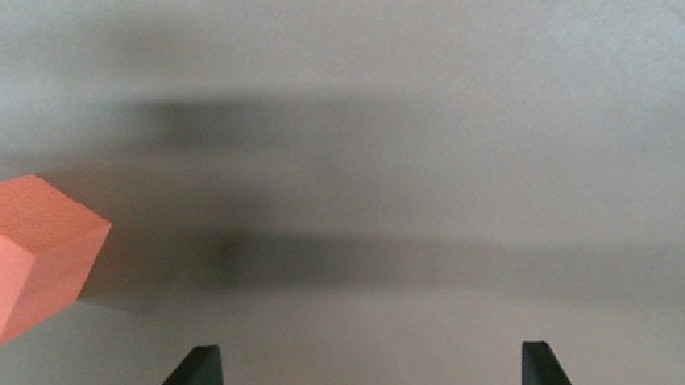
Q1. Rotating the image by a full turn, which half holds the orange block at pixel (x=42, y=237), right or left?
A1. Left.

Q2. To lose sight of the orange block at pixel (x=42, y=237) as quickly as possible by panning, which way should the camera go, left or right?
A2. Right.

